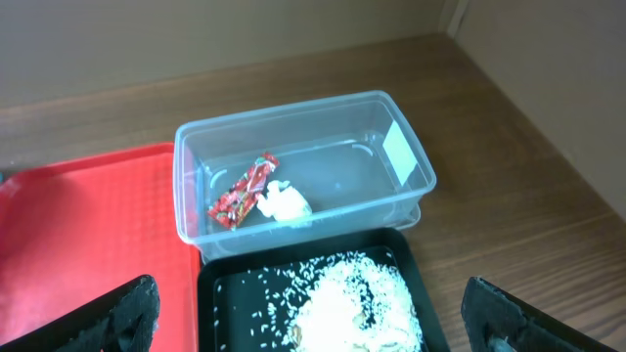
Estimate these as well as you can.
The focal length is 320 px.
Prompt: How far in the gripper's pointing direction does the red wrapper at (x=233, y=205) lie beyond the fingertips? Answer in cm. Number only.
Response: 33

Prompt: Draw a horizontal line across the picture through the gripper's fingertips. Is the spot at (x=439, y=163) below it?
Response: No.

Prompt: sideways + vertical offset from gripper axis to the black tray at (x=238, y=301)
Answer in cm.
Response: 9 to the left and 24 down

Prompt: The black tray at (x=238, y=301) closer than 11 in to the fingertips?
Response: No.

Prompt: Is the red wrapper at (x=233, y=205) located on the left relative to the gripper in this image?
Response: Yes.

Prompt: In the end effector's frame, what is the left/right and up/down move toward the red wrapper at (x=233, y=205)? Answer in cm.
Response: 11 to the left and 16 down

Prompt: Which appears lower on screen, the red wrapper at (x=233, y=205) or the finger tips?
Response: The finger tips.

